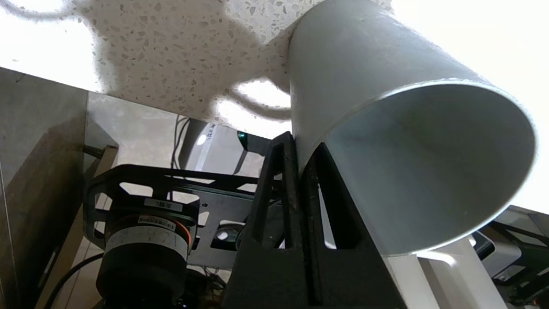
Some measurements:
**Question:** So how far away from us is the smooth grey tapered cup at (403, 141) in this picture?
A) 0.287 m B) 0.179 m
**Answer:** B

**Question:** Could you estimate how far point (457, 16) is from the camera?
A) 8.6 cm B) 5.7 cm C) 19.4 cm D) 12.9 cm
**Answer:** C

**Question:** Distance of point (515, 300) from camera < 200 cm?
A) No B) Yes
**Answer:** B

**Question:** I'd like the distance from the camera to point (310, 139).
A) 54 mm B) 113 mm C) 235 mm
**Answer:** B

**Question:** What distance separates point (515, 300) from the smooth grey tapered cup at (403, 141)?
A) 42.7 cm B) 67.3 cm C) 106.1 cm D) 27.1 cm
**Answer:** B

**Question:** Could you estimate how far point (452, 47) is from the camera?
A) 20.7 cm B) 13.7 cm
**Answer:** A

